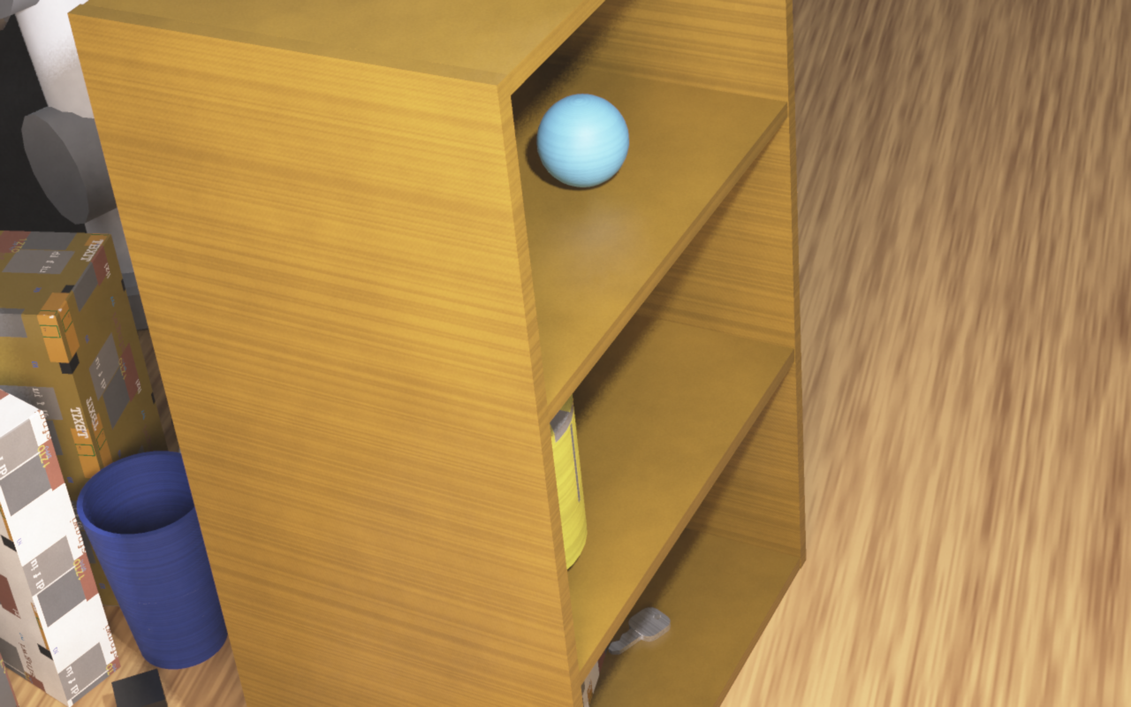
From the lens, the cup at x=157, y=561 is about 101.2cm away.
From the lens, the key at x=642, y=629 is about 104.4cm away.
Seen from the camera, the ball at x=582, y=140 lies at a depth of 84.7cm.
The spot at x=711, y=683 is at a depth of 101.4cm.
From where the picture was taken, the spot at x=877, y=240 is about 133.6cm away.
